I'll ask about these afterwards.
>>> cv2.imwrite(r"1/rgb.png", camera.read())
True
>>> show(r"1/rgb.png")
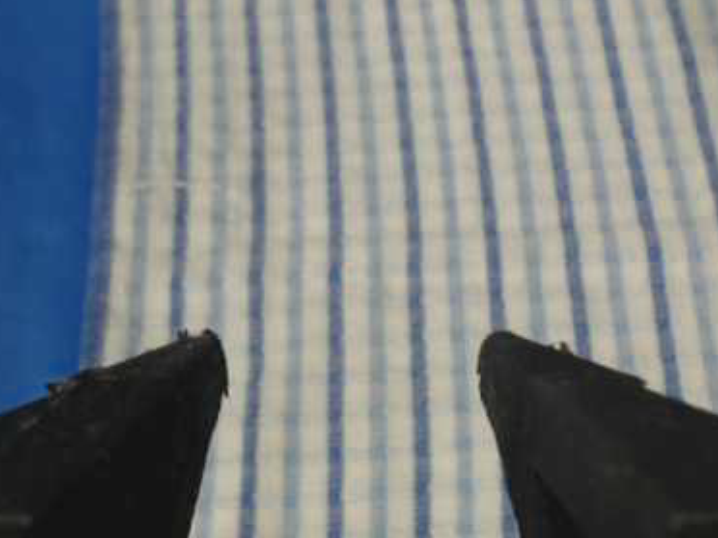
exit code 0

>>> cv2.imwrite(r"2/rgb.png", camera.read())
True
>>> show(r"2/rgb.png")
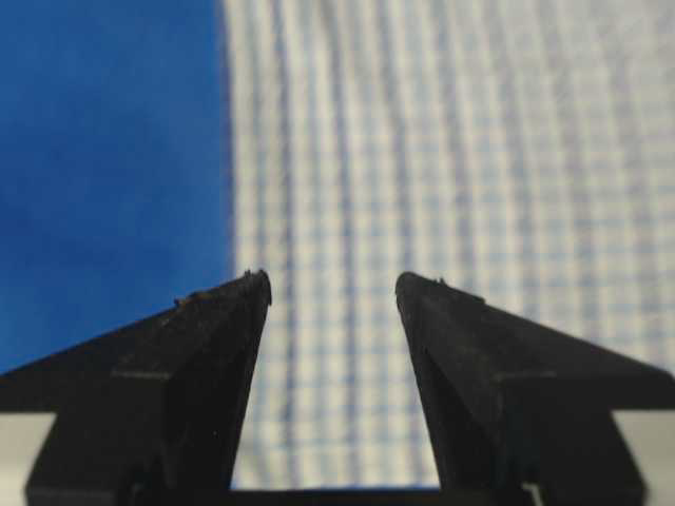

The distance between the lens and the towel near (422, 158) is 0.322 m.
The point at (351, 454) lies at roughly 0.300 m from the camera.
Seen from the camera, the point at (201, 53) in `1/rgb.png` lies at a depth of 0.467 m.
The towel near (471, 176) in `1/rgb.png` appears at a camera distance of 0.440 m.
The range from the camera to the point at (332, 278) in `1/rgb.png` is 0.421 m.
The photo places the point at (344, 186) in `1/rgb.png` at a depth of 0.439 m.
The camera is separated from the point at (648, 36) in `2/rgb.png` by 0.330 m.
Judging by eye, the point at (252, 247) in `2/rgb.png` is 0.315 m from the camera.
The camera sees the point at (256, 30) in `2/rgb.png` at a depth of 0.334 m.
